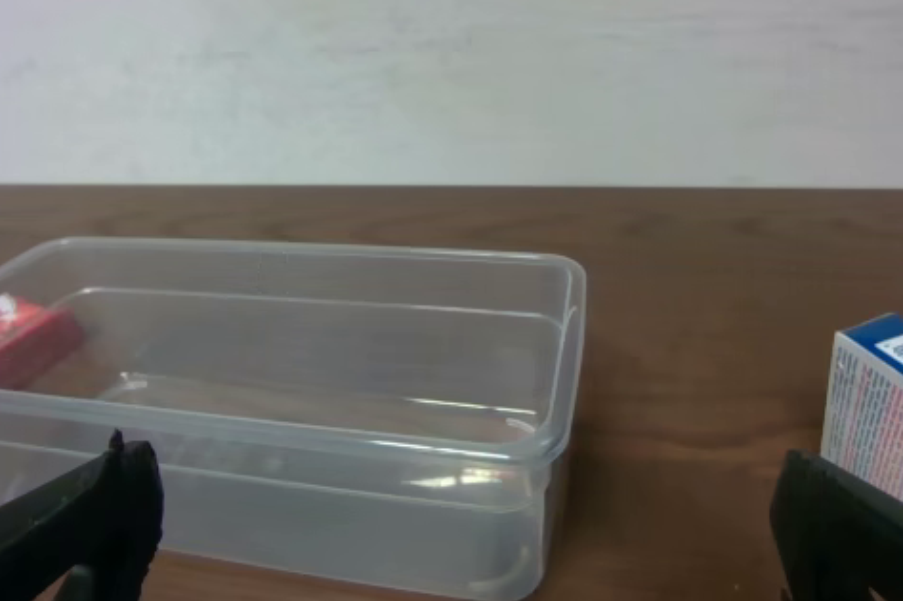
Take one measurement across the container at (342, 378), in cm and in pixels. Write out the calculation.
Real size ≈ 14.9 cm
Edge pixels: (196, 553), (235, 243)
Size in pixels = √((235 - 196)² + (553 - 243)²) = 312 px
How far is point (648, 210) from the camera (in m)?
0.55
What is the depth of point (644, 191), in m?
0.58
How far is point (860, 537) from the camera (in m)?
0.08
